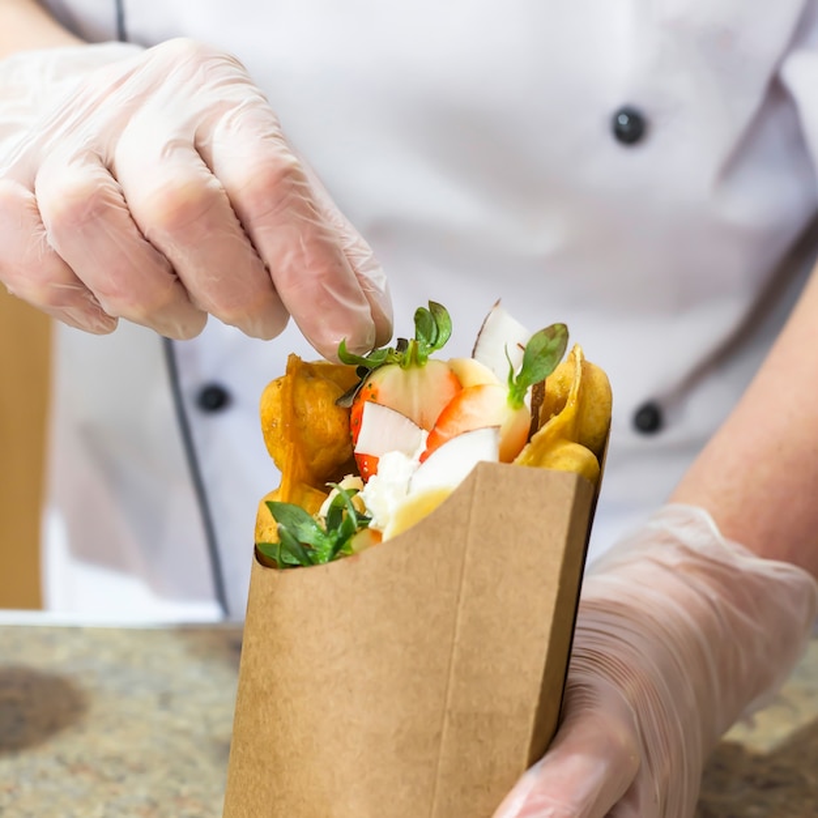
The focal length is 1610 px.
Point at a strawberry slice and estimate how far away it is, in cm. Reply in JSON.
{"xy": [405, 374], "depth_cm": 41.8}
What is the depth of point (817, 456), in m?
0.579
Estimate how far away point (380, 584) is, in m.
0.383
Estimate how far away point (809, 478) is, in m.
0.581
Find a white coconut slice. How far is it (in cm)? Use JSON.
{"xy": [456, 459], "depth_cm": 39.3}
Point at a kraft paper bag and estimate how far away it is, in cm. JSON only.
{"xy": [414, 659], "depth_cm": 38.5}
